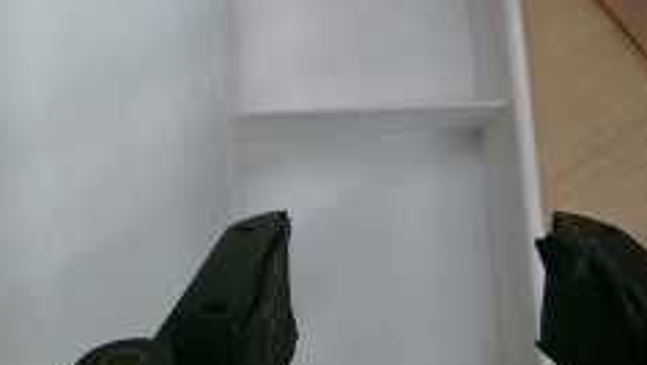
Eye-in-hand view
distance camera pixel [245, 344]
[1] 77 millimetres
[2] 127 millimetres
1
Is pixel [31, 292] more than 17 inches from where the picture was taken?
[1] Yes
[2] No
2
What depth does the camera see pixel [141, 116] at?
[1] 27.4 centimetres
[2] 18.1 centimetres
2
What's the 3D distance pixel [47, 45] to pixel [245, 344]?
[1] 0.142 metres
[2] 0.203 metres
1
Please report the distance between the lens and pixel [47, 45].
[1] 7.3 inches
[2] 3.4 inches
1
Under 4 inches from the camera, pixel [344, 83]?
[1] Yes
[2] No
2
